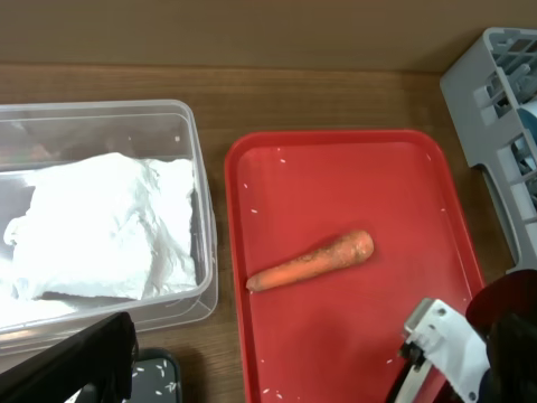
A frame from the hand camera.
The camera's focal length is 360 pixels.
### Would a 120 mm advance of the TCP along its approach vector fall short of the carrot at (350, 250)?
Yes.

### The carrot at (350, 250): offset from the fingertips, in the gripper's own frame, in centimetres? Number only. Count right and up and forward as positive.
(3.9, -14.9, 26.4)

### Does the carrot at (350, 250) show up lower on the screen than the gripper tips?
No.

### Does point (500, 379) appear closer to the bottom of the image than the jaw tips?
Yes.

